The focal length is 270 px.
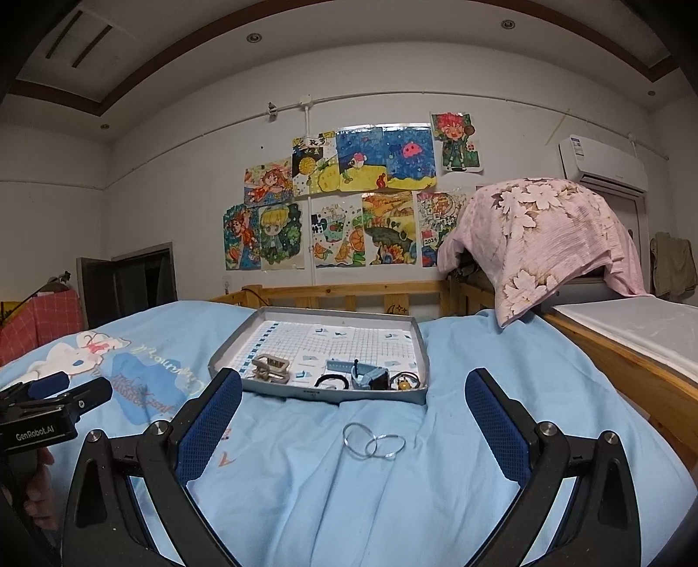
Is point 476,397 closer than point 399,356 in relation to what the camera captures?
Yes

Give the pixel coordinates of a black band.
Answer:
[331,382]

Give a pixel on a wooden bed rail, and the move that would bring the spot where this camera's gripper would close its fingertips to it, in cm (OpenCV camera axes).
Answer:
(349, 296), offset (-1.0, -2.5, 119.1)

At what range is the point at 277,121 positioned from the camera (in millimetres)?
1285

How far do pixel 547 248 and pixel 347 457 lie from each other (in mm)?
538

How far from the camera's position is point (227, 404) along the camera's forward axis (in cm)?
9.2

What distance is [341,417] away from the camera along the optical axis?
0.310 meters

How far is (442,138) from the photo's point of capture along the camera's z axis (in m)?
1.171

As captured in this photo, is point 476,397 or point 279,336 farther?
point 279,336

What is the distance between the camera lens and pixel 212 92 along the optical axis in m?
1.306

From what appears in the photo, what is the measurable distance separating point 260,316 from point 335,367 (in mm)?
247

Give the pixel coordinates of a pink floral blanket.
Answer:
[545, 235]

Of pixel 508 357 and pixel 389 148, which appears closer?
pixel 508 357

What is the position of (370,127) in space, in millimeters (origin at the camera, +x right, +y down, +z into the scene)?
(104, -884, 1220)

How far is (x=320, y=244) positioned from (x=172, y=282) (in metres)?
1.109

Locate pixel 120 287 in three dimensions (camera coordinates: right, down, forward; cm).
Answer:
(-204.5, -6.0, 172.3)

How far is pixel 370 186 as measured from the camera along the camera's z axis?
1.269 metres

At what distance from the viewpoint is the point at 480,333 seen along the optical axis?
0.470 metres

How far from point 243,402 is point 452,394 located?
11.47 inches

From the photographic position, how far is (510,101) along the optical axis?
1.051 metres

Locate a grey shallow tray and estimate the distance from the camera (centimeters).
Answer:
(419, 349), 47.6 centimeters
